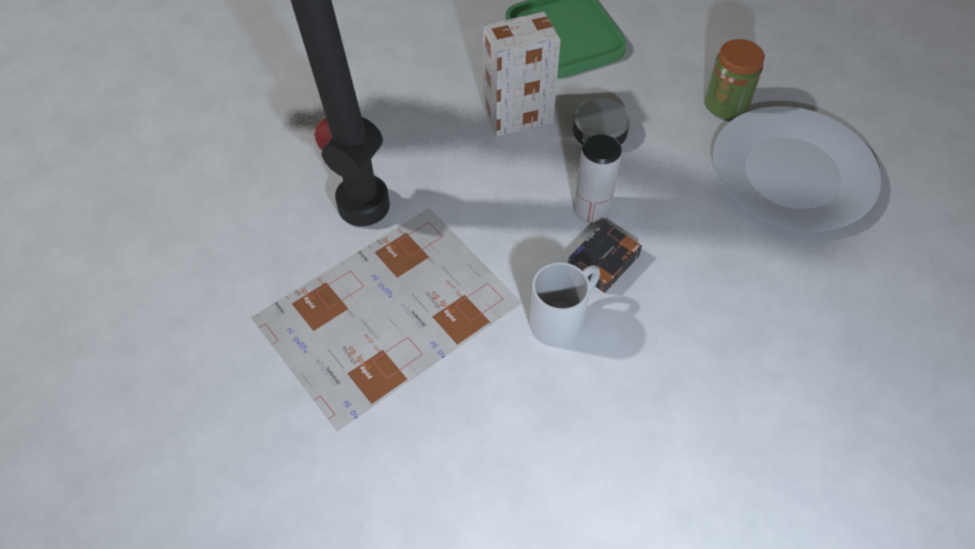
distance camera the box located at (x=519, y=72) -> 1.22 meters
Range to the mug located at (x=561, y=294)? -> 1.13 meters
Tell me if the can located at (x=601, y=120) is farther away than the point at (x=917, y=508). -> Yep
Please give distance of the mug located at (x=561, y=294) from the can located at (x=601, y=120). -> 0.32 meters
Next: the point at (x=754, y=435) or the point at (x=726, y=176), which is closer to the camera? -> The point at (x=754, y=435)
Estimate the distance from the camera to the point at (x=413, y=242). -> 1.20 meters
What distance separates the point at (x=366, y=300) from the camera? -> 1.15 meters
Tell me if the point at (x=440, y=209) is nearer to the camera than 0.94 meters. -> Nope
